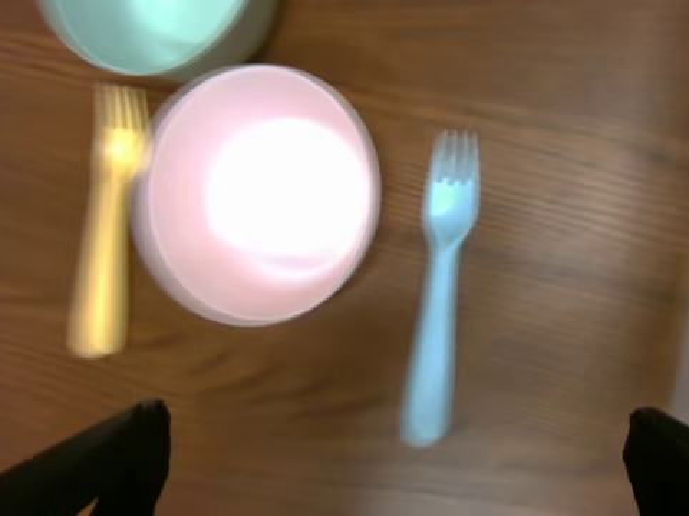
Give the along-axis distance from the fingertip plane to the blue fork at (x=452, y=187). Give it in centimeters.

It's 16.1 cm.

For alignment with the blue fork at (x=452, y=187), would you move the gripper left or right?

right

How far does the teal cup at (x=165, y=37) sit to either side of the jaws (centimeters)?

Approximately 13.9 cm left.

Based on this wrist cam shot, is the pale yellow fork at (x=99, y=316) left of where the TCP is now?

yes

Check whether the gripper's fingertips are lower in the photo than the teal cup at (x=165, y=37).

Yes.

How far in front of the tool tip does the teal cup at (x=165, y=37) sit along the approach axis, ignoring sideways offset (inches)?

9.0 in or so.

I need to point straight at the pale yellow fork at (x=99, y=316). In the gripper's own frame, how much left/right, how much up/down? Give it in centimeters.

The gripper should go 18.4 cm left and 8.3 cm down.

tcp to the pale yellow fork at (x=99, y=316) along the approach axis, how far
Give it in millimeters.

Looks like 166 mm.

